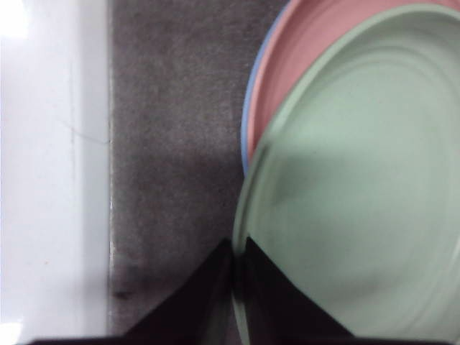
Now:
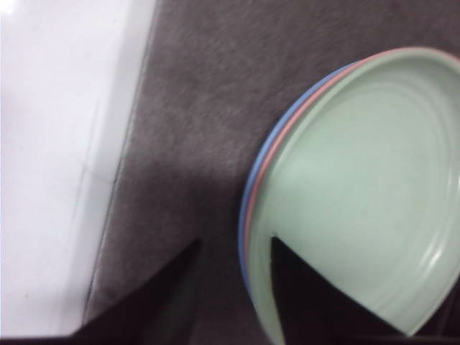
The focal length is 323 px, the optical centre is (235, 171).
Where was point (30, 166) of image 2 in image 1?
[21, 137]
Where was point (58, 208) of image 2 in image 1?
[57, 176]
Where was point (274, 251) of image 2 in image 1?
on the gripper
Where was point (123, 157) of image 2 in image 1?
[110, 115]
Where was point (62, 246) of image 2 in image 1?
[70, 214]
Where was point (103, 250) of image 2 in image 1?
[111, 213]
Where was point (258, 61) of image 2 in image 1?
out of view
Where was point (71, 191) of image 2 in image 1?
[66, 157]
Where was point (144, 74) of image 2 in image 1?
[112, 24]
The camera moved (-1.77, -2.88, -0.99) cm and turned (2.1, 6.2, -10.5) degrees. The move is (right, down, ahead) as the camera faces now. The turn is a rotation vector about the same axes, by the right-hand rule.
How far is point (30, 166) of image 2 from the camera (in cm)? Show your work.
Match in image 1: (21, 137)
Lens distortion: small
Corrected for the turn = (21, 137) rotated by (-2.1, -6.2, 10.5) degrees = (-22, 102)
Disparity in y = 102 - 166 = -64 px
Pixels from centre = 102 - 171 = -69 px
Depth = (focal length * move down - pixels from centre * move ahead) / disparity = (323 * (-2.88) - (-69) * (-0.99)) / (-64) = (-930.24 - 68.31) / (-64) = -998.55 / (-64) = 15.6 cm
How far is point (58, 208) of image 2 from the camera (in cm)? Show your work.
Match in image 1: (57, 176)
Lens distortion: small
Corrected for the turn = (57, 176) rotated by (-2.1, -6.2, 10.5) degrees = (10, 150)
Disparity in y = 150 - 208 = -58 px
Pixels from centre = 150 - 171 = -21 px
Depth = (focal length * move down - pixels from centre * move ahead) / disparity = (323 * (-2.88) - (-21) * (-0.99)) / (-58) = (-930.24 - 20.79) / (-58) = -951.03 / (-58) = 16.4 cm
